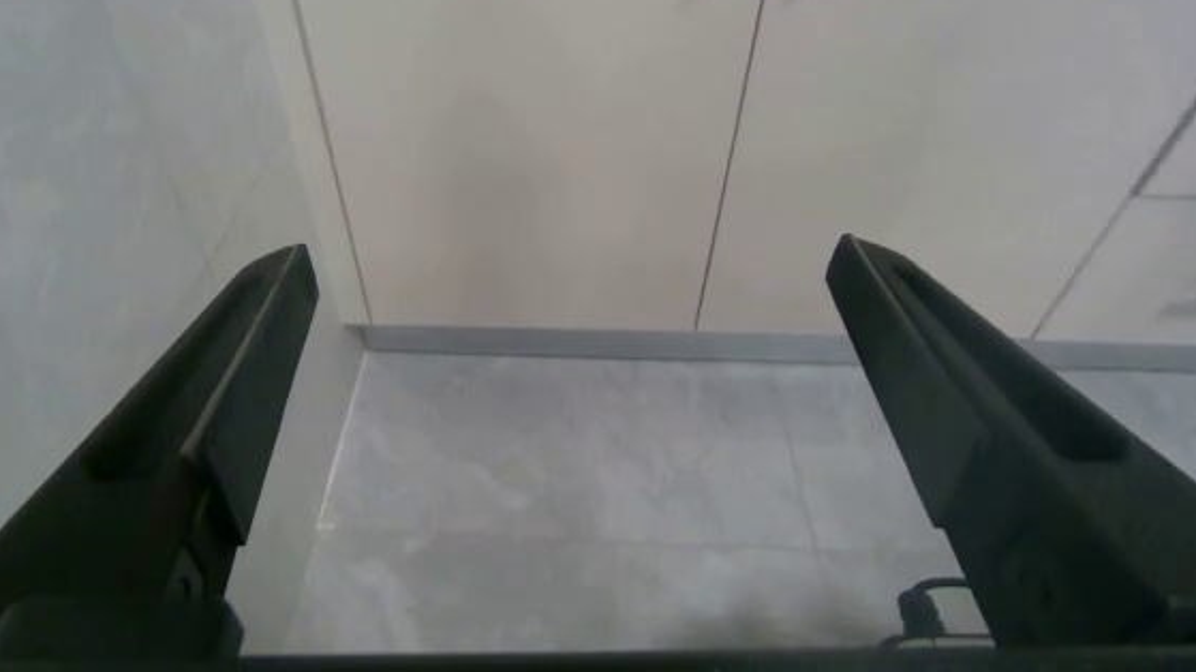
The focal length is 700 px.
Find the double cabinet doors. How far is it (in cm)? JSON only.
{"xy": [548, 95], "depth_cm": 64.5}
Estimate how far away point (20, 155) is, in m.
0.348
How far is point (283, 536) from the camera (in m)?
0.690
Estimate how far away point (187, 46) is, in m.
0.496
